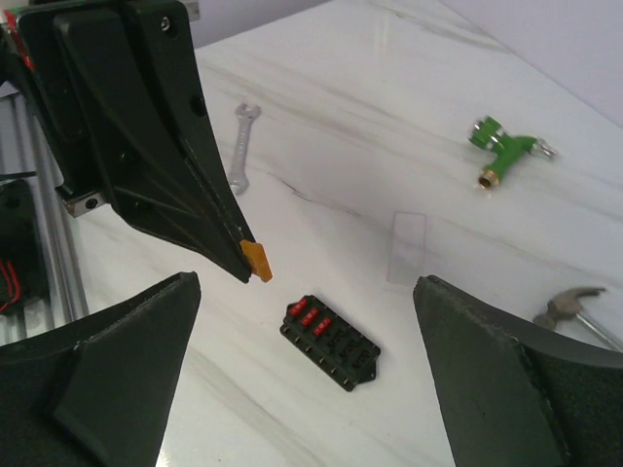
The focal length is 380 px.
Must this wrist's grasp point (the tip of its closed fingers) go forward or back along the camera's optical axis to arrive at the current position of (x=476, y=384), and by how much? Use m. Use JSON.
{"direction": "back", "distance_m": 0.054}

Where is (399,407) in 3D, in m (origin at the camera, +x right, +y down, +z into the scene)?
(0.080, 0.161, 0.358)

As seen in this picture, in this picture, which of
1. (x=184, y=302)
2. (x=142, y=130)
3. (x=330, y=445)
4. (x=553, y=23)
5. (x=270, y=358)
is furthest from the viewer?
(x=553, y=23)

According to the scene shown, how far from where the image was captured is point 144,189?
0.190 meters

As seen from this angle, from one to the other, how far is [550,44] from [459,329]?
63.2 cm

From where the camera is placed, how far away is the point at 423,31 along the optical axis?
2.176 feet

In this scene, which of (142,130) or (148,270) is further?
(148,270)

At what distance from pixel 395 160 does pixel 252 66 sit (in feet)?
1.033

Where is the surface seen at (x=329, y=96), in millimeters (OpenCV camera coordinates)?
(24, -217, 595)

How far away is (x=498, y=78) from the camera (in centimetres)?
58.4

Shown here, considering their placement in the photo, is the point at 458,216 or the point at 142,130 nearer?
the point at 142,130

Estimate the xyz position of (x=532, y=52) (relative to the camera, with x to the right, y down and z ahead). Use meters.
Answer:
(0.341, -0.287, 0.590)

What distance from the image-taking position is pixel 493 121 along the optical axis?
492 mm

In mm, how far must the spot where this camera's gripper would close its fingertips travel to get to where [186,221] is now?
75

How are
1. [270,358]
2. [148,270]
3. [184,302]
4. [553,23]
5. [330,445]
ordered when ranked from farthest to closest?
[553,23] → [148,270] → [270,358] → [330,445] → [184,302]

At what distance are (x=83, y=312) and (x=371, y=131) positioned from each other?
43.4 centimetres

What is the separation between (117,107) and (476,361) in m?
0.157

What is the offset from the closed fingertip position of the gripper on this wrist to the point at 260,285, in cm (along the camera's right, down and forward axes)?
(-5.5, 3.8, 28.3)

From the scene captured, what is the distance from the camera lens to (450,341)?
113 millimetres

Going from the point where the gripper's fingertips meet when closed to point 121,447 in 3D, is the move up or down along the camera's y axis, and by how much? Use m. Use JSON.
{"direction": "down", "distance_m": 0.032}

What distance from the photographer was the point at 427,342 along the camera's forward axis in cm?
13.4

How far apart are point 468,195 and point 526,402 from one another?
440 mm

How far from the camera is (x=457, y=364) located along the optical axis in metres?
0.108

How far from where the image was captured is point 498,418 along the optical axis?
0.274ft

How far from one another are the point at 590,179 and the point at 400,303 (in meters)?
0.298

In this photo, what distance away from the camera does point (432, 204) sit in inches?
18.63

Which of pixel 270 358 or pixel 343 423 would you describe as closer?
pixel 343 423
